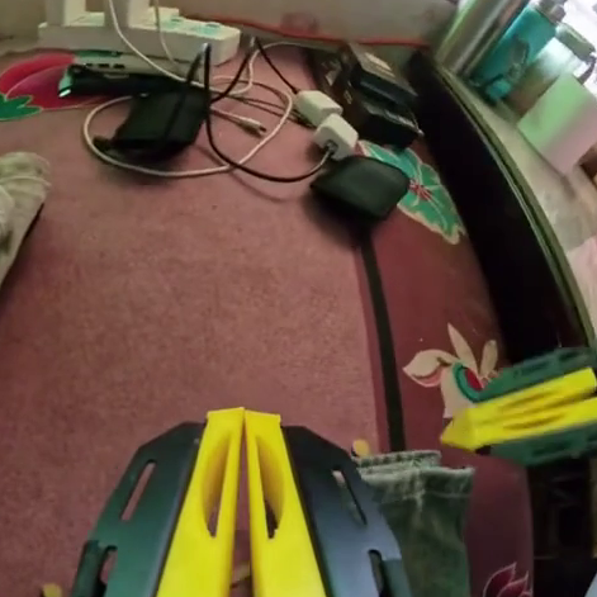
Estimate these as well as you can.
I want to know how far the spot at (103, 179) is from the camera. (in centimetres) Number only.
46.0
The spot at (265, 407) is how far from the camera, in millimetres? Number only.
366
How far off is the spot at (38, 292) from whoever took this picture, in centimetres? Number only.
34.3
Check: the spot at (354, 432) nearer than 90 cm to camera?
yep
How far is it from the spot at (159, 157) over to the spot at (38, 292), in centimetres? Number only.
27.4
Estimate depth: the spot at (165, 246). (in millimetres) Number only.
430
